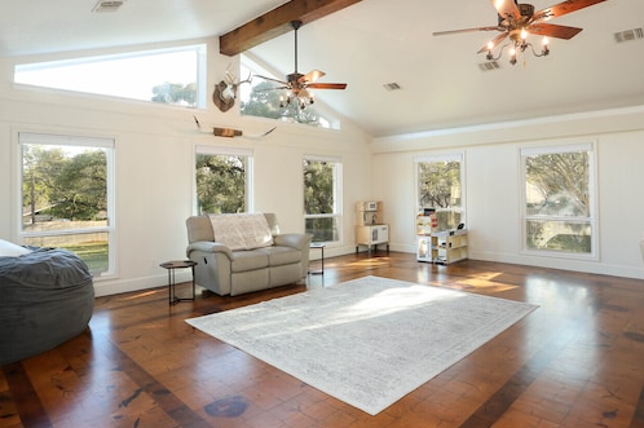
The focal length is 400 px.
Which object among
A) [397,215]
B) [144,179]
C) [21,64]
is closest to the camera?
[21,64]

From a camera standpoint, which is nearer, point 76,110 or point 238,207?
point 76,110

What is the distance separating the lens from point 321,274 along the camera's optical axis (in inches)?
246

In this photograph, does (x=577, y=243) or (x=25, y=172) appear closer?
(x=25, y=172)

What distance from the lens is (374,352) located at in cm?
327

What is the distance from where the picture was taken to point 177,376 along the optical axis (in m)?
2.85

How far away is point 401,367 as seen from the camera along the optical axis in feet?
9.86

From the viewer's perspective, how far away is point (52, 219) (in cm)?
462

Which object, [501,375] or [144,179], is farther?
[144,179]

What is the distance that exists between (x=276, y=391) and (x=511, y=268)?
530cm

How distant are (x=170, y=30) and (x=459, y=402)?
4.97m

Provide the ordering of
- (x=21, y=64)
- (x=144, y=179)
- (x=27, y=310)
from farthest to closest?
(x=144, y=179)
(x=21, y=64)
(x=27, y=310)

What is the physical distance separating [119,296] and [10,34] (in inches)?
121

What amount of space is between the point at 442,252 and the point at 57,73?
249 inches

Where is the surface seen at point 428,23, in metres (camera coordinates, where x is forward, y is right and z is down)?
(4.81, 1.30, -2.33)

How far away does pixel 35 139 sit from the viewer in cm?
443

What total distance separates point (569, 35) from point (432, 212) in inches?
182

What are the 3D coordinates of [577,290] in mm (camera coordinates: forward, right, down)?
(5269, 3236, 957)

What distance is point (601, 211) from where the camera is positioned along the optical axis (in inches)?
245

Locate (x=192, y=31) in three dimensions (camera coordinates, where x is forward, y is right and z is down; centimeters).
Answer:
(517, -175, -245)

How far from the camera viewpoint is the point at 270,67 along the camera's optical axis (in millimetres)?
6880

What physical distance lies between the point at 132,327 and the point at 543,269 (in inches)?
237

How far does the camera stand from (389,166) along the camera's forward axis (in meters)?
8.76
